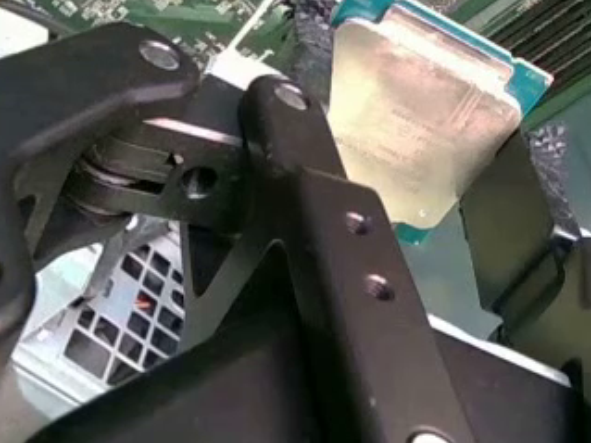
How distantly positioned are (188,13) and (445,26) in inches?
6.34

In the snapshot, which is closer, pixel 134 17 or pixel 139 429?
pixel 139 429

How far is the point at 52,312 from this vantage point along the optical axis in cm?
27.2

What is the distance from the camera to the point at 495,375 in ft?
0.291

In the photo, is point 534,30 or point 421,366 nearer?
point 421,366

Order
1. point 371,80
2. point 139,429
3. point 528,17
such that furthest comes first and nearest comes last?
point 528,17 → point 371,80 → point 139,429

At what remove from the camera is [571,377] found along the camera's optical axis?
98mm

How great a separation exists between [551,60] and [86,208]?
0.222 m

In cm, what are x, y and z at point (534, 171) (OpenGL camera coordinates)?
(4.5, 0.9, -13.6)

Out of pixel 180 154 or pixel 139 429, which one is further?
pixel 180 154

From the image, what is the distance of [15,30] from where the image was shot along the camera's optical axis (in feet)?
1.010

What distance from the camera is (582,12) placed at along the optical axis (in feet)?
0.862

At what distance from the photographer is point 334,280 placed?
0.078 metres

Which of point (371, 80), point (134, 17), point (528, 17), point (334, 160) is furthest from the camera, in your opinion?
point (134, 17)

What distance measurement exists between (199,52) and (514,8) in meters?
0.124

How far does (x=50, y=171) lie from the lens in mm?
88

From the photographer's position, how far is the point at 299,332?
0.080 metres

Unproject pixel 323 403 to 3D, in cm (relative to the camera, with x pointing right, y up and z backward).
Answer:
(0.3, -1.7, -7.2)

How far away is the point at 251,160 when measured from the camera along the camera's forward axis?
0.106 m

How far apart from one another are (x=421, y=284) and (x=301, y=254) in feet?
0.702

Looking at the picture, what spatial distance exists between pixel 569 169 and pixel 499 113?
139 millimetres

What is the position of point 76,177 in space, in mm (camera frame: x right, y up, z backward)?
(-30, 6, -104)

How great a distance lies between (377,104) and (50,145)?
0.257ft
